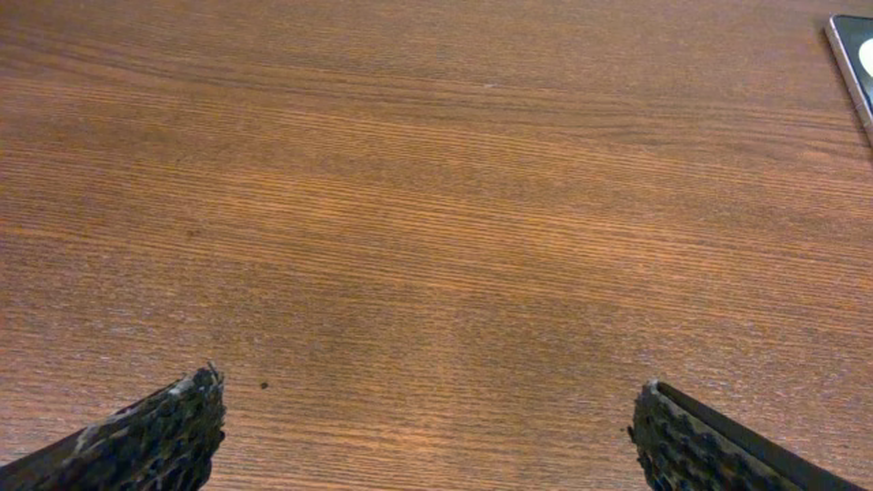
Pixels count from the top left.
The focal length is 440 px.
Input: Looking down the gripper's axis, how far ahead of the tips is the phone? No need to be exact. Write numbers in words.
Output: twenty-six centimetres
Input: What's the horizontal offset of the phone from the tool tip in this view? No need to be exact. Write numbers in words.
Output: right twenty-eight centimetres
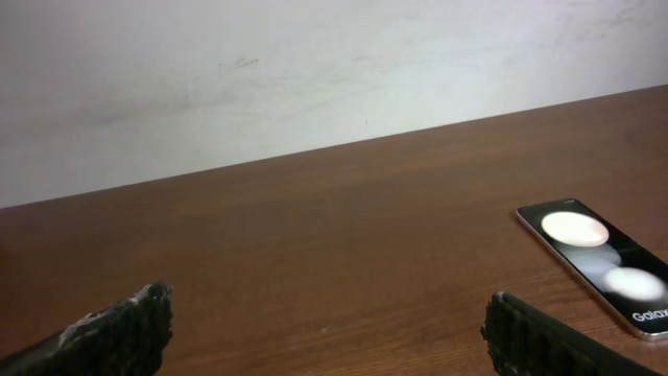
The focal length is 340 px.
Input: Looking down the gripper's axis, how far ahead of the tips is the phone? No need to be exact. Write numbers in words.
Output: sixteen centimetres
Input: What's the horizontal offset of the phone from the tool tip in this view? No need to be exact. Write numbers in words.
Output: right twenty-five centimetres
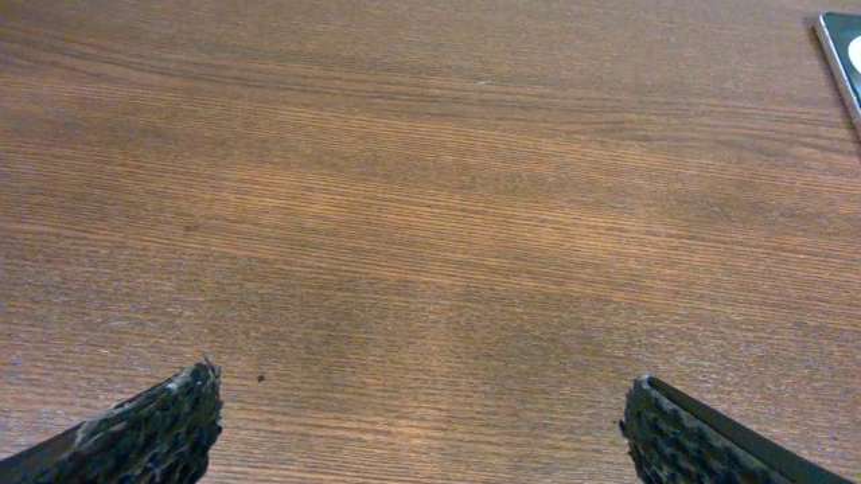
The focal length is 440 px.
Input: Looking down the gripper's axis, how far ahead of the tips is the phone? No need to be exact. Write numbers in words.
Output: twenty-six centimetres
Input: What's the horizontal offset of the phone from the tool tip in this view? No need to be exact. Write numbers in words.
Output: right twenty-eight centimetres
